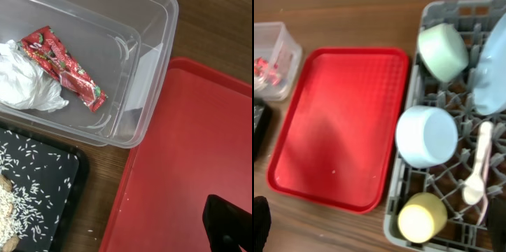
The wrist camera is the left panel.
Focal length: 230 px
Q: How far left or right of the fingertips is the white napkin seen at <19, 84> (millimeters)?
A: 93 mm to the left
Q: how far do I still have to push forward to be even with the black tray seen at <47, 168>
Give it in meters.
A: approximately 0.189 m
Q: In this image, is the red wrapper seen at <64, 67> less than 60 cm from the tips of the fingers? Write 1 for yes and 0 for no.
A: 1
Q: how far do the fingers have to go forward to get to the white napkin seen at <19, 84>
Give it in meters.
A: approximately 0.201 m
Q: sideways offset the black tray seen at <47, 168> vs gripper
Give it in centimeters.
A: 6.7 cm to the left
